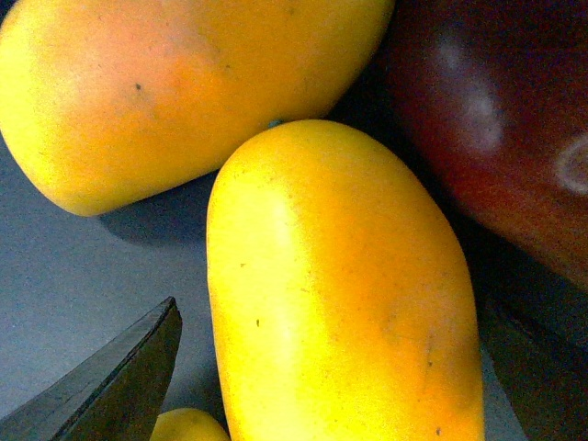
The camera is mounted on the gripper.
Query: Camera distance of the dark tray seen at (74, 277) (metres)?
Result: 0.126 metres
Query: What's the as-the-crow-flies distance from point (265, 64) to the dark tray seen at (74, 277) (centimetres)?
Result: 9.9 centimetres
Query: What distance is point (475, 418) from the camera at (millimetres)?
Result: 77 millimetres
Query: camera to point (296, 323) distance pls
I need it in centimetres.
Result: 7.1 centimetres
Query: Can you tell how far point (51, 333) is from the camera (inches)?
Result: 4.9 inches
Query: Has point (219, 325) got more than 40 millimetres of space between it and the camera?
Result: Yep
